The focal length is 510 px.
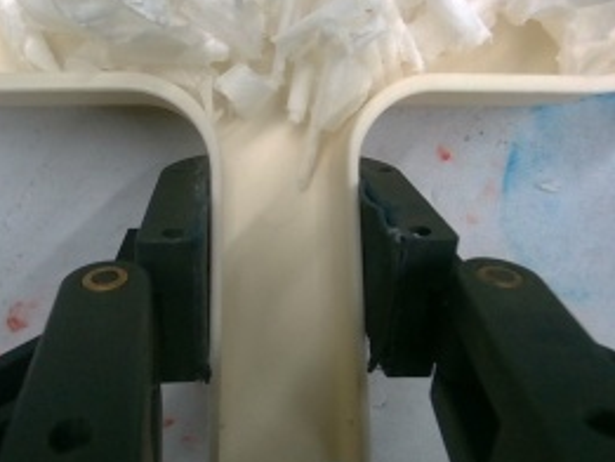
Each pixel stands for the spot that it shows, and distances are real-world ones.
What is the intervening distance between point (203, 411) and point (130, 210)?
0.151ft

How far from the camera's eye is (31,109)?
4.06 inches

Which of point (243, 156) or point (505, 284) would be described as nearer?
point (505, 284)

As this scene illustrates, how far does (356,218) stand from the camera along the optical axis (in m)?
0.092

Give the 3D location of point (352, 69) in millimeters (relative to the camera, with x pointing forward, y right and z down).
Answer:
(94, 8, -29)

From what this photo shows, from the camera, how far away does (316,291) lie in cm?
9.8

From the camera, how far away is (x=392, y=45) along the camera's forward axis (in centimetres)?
9.6

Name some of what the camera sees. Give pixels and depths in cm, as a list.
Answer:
- dustpan handle [286, 305]: 9.7 cm
- blue stain [594, 203]: 12.4 cm

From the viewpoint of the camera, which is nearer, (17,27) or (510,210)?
(17,27)

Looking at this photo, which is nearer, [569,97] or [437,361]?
[437,361]

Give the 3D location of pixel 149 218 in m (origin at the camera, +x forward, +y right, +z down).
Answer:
(0.078, -0.025, -0.002)

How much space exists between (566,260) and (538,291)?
5.7cm

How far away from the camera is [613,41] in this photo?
10.4 cm

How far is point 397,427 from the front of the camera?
11.6cm

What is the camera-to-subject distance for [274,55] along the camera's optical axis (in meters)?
0.094

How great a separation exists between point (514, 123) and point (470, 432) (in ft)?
0.248

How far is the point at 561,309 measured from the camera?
69 millimetres
